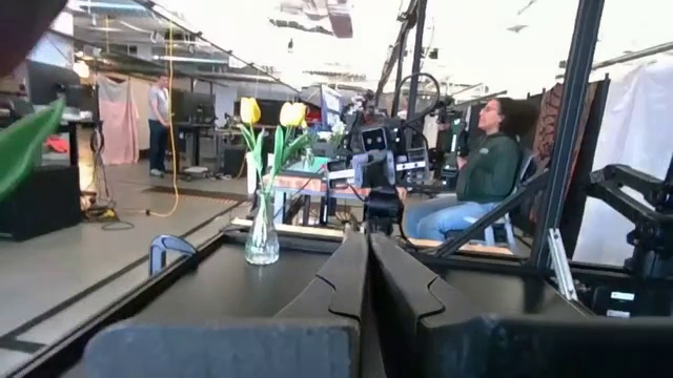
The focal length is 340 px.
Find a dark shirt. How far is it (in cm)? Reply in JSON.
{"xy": [487, 177], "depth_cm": 202.9}
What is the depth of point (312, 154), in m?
2.524
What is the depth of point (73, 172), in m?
3.253
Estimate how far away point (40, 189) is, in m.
2.952
